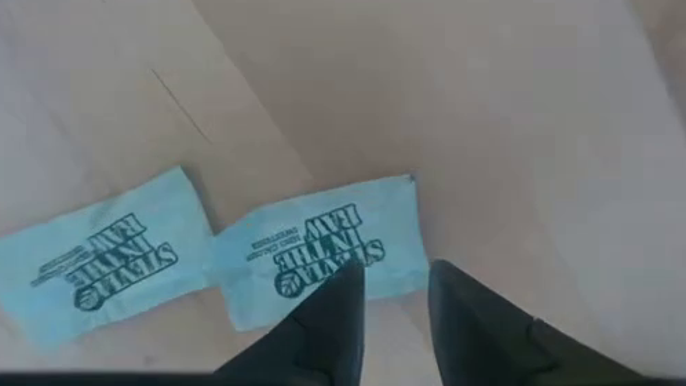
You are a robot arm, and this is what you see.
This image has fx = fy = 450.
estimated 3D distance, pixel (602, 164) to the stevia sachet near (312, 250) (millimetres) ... 85
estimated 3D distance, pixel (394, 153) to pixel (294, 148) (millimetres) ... 27
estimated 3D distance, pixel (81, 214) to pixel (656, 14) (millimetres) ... 162
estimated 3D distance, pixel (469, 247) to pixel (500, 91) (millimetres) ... 44
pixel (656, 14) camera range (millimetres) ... 115
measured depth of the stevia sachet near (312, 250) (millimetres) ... 127
